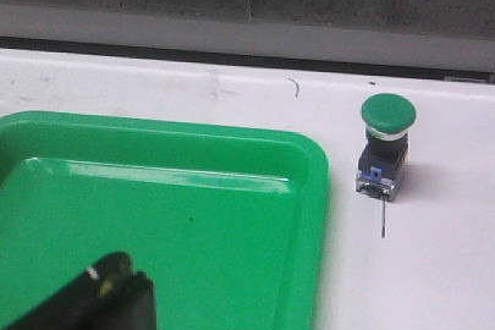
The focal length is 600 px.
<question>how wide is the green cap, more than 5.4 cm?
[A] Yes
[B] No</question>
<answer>[B]</answer>
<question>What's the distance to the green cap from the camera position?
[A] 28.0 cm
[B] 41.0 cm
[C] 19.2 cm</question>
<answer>[B]</answer>
